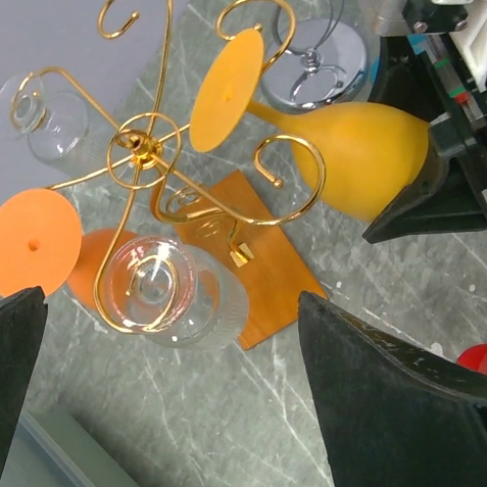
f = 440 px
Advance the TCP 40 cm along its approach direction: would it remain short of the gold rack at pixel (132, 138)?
no
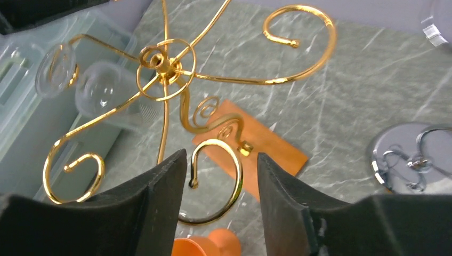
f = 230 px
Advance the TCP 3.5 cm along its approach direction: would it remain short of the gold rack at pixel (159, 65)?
yes
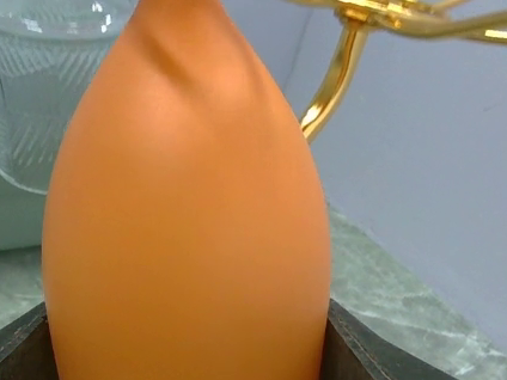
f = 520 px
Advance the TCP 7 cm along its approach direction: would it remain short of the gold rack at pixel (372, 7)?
yes
